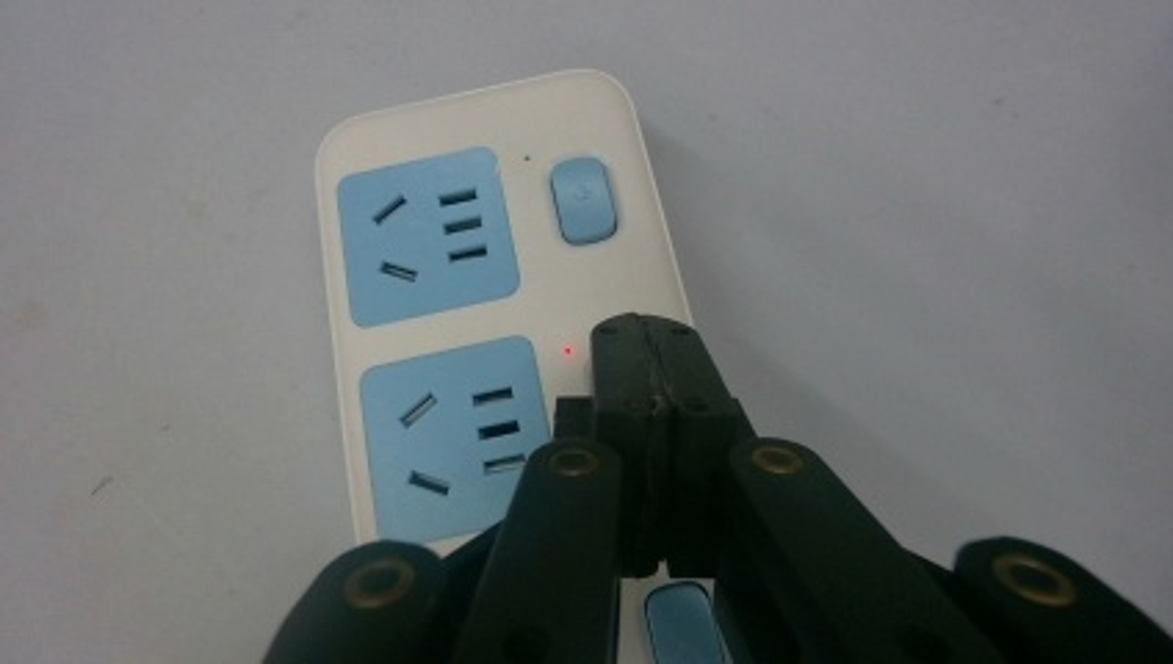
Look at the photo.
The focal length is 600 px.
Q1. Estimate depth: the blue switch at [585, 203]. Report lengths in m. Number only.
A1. 0.121

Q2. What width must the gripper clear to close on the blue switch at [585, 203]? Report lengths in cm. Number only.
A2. 1.1

